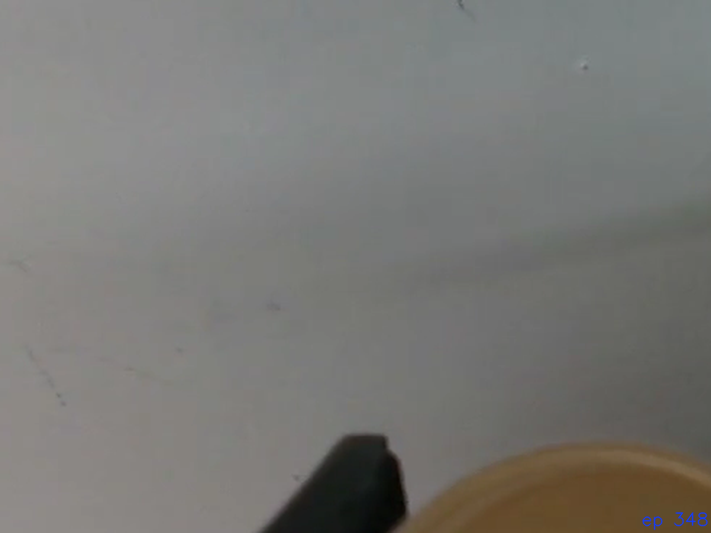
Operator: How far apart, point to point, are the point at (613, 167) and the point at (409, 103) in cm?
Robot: 5.1 cm
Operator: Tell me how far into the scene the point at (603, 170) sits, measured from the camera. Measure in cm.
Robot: 26.6 cm
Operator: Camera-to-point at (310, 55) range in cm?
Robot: 22.7 cm
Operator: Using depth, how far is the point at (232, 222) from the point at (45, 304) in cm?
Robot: 4.2 cm
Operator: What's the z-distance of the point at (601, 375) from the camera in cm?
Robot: 33.7 cm
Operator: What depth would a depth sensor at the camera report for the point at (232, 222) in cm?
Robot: 26.1 cm
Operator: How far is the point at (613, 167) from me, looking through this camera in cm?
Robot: 26.5 cm
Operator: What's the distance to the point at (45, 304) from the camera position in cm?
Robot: 27.4 cm
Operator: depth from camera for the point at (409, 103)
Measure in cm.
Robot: 24.1 cm
